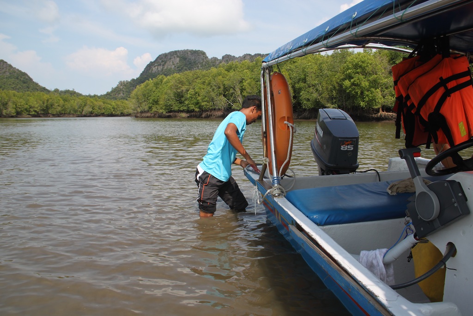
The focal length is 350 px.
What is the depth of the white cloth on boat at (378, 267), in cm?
239.6
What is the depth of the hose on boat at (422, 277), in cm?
192.2
